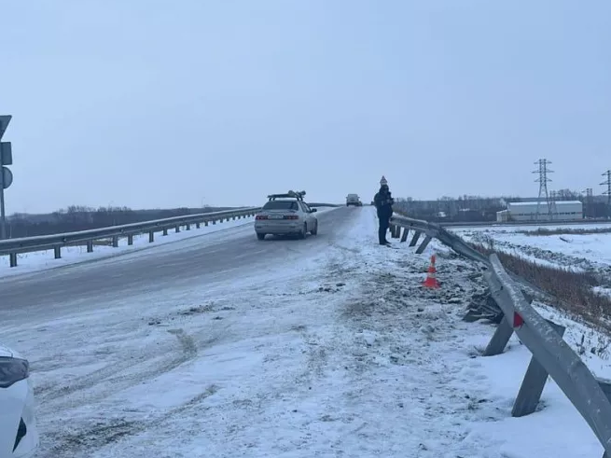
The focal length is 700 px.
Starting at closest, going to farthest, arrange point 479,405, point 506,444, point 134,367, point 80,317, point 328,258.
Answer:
point 506,444 → point 479,405 → point 134,367 → point 80,317 → point 328,258

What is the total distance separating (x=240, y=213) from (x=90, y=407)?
141 feet

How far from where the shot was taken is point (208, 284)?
15.7 m

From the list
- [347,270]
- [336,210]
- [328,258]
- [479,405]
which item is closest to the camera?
[479,405]

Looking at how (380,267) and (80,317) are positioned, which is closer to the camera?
(80,317)

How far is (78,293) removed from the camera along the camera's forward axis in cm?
1483

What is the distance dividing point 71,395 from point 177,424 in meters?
1.58

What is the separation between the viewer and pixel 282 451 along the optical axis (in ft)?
17.9

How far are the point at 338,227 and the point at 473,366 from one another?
94.8ft

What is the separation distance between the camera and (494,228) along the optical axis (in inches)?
2722

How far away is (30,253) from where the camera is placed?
80.6 ft

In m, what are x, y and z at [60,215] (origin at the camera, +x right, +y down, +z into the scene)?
(-27.45, -1.45, 79.72)

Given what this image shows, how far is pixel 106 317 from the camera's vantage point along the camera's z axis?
38.0ft

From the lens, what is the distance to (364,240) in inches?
1046

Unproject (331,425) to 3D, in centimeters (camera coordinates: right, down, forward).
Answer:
(22, 168, 601)

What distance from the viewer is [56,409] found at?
6.64 meters

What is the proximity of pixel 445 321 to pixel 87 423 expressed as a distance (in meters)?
5.80

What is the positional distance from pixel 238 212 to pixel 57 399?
42106mm

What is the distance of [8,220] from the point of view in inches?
2455

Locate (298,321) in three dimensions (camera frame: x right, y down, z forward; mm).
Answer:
(-97, 1401, 10683)

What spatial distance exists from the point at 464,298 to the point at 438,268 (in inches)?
180

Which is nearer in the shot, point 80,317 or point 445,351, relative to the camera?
point 445,351

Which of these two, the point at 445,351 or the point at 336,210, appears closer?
the point at 445,351
